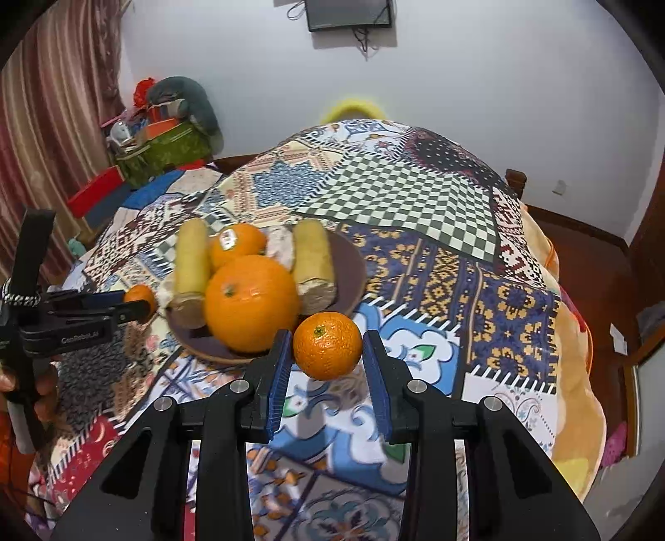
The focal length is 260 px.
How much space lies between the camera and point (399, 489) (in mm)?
107

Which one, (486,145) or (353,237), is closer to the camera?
(353,237)

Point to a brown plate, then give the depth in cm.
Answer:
(352, 265), 23.4 cm

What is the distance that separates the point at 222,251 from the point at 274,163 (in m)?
0.29

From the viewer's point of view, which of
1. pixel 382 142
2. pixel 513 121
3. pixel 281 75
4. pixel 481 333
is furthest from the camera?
pixel 281 75

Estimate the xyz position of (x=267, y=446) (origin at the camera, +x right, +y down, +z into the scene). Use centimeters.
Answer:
(-3.6, 10.7, 13.4)

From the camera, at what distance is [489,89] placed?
2.624 ft

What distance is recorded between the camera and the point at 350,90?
3.478 ft

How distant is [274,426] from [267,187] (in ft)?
1.25

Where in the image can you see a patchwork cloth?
(457, 265)

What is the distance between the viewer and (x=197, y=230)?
0.723ft

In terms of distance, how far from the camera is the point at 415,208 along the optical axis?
1.025 ft

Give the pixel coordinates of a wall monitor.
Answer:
(348, 13)

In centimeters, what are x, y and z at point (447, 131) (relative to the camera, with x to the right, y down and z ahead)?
(63.1, -74.2, 106.2)

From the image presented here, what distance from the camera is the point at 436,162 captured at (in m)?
0.41

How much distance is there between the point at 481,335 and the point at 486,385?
4.7cm

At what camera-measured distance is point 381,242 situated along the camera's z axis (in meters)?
0.27

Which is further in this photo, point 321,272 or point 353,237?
point 353,237

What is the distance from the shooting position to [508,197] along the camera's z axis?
362mm

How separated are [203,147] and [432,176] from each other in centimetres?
160.7
